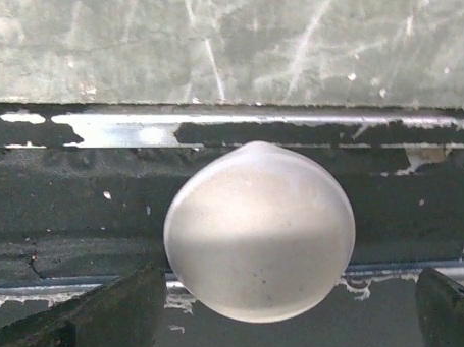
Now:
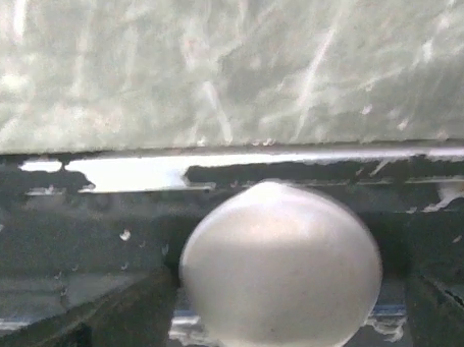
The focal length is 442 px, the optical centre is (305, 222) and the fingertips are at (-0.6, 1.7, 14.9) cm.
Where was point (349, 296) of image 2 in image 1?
[328, 258]
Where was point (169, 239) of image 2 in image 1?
[153, 199]
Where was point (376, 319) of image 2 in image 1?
[349, 277]
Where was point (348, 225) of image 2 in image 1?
[332, 188]
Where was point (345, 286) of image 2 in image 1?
[326, 248]
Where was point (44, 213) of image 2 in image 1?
[21, 168]
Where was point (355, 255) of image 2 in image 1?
[337, 218]
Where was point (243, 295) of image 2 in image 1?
[227, 258]
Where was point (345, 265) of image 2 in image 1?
[328, 227]
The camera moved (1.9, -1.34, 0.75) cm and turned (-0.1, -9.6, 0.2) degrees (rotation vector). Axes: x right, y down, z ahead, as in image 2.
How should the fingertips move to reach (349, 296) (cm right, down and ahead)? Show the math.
Same point in image 1: (328, 258)
Lens distortion: small
Without the rotation = (328, 258) rotated by (0.1, 9.6, -0.2) degrees = (404, 258)
Shift in x = 404 - 349 = 55 px
Pixels from centre = 404 - 305 = 99 px
Depth = (focal length · move right - pixels from centre · move ahead) / shift = (442 · 1.9 - 99 · 0.75) / 55 = (839.8 - 74.25) / 55 = 765.55 / 55 = 13.9 cm
Right of the camera = (x - centre x) · depth / focal length = (349 - 305) · 13.9 / 442 = 1.4 cm
Down from the camera = (y - centre y) · depth / focal length = (296 - 222) · 13.9 / 442 = 2.3 cm
Offset = (right, down, depth) - fingertips = (1.4, 2.3, 13.9) - (-0.6, 1.7, 14.9) = (2.0, 0.6, -1.0) cm
Between the fingers? yes
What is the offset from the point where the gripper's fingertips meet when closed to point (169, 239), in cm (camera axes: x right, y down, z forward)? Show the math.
Same point in image 1: (153, 199)
Lens distortion: small
Without the rotation = (153, 199) rotated by (0.1, 9.6, -0.2) degrees = (232, 200)
Shift in x = 232 - 169 = 63 px
Pixels from centre = 232 - 305 = -73 px
Depth = (focal length · move right - pixels from centre · move ahead) / shift = (442 · 1.9 - (-73) · 0.75) / 63 = (839.8 - (-54.75)) / 63 = 894.55 / 63 = 14.2 cm
Right of the camera = (x - centre x) · depth / focal length = (169 - 305) · 14.2 / 442 = -4.4 cm
Down from the camera = (y - centre y) · depth / focal length = (239 - 222) · 14.2 / 442 = 0.5 cm
Offset = (right, down, depth) - fingertips = (-4.4, 0.5, 14.2) - (-0.6, 1.7, 14.9) = (-3.8, -1.2, -0.7) cm
Between the fingers? maybe
